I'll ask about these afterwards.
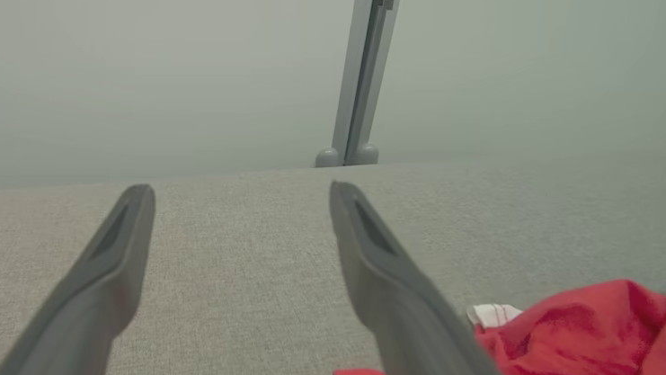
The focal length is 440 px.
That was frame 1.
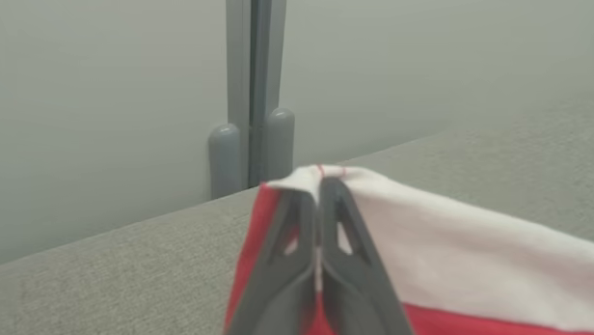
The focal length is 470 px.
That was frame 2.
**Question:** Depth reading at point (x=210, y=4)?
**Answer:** about 46.9 cm

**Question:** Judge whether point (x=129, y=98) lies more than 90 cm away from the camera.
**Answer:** no

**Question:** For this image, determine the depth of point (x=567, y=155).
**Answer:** about 32.9 cm

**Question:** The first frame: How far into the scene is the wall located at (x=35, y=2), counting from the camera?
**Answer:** about 48.2 cm

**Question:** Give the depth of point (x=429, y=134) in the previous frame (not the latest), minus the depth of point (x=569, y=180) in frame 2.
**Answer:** 54.0 cm

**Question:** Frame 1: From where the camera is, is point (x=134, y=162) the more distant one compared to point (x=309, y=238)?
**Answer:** yes

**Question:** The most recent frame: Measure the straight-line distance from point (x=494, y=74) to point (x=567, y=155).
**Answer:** about 49.7 cm

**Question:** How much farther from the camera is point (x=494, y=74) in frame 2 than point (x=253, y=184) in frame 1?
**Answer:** 37.5 cm

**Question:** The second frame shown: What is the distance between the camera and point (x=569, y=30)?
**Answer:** about 81.9 cm

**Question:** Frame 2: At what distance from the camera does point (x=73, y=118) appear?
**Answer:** about 46.2 cm

